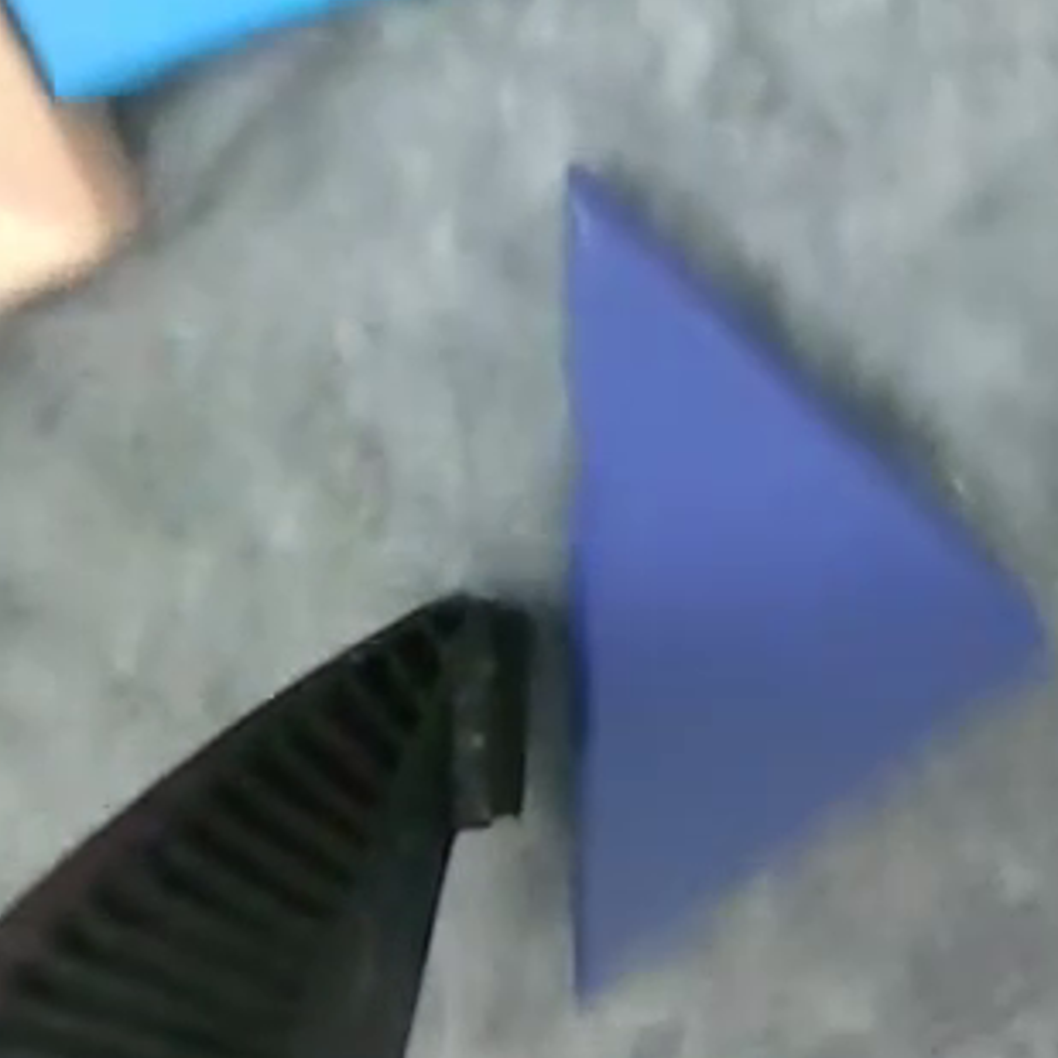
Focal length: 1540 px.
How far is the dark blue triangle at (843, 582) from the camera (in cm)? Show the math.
Actual span: about 3.3 cm
Edges: (570, 582), (1018, 582)
Span in pixels = 1018 - 570 = 448 px
Distance from the camera = focal length * actual span / span in pixels = 1540 * 3.3 / 448 = 11.3 cm
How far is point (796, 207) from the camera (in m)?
0.106
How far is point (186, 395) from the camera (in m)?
0.108
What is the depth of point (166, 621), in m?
0.115
